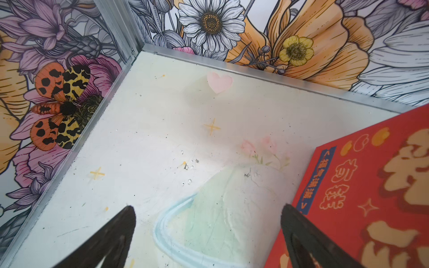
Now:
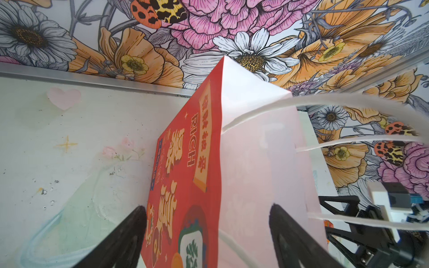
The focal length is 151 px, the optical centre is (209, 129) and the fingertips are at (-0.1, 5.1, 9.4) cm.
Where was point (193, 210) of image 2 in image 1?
out of view
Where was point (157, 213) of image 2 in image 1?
out of view
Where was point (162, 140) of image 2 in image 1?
[338, 150]
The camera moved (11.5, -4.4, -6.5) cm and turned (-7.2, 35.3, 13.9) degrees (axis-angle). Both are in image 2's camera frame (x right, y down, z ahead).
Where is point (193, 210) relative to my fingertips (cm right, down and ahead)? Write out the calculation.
Same point in image 1: out of view, so can't triangulate
Depth ≈ 13.2 cm
Right of the camera ≈ -1.4 cm
Down from the camera ≈ 6.6 cm
From the fingertips = (right, down, depth) − fingertips = (-1.4, 6.6, 13.2) − (-0.1, 5.1, 9.4) = (-1.3, 1.5, 3.8) cm
Between the fingers? no
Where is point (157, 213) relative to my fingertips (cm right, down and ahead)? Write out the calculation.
Same point in image 1: out of view, so can't triangulate
Depth ≈ 22.3 cm
Right of the camera ≈ -7.7 cm
Down from the camera ≈ 11.6 cm
From the fingertips = (right, down, depth) − fingertips = (-7.7, 11.6, 22.3) − (-0.1, 5.1, 9.4) = (-7.6, 6.5, 12.9) cm
Between the fingers? no
